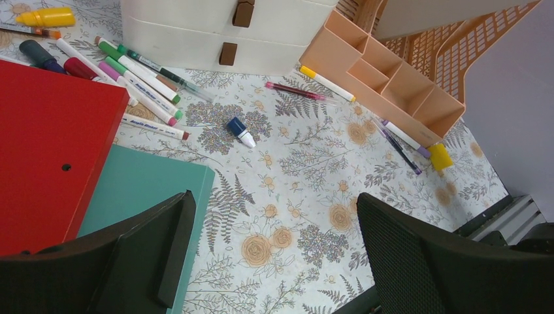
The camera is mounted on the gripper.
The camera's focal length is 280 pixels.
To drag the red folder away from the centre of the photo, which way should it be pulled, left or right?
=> left
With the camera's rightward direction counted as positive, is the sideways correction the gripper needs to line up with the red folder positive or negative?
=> negative
